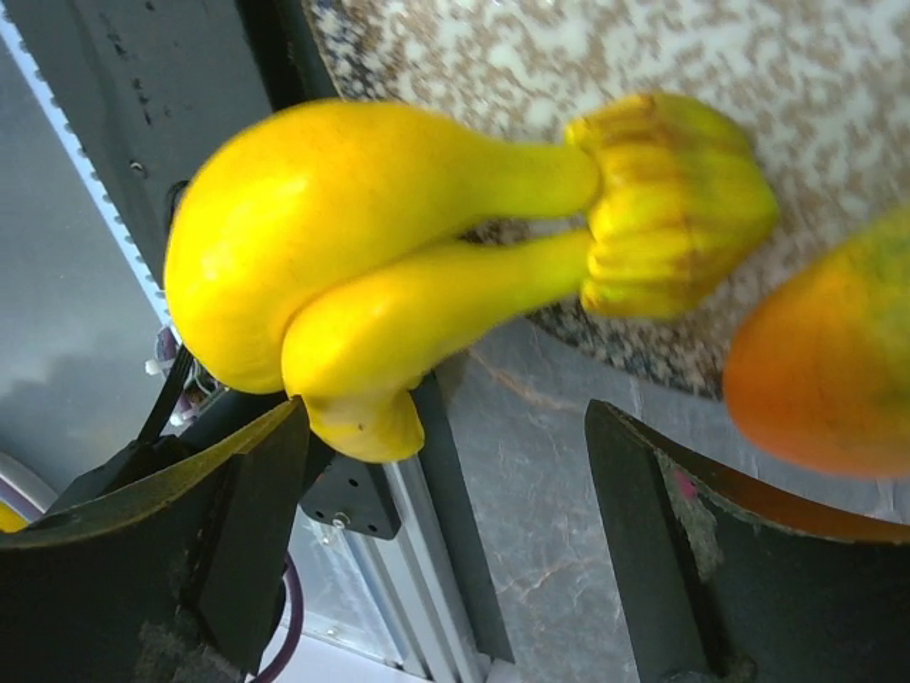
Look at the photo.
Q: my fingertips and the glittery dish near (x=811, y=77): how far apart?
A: My estimate: 12.0 centimeters.
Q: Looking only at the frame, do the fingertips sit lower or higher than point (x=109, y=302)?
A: In the frame, the fingertips appear lower than point (x=109, y=302).
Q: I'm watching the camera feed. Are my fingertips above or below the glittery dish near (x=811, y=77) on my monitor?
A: In the image, the fingertips are below the glittery dish near (x=811, y=77).
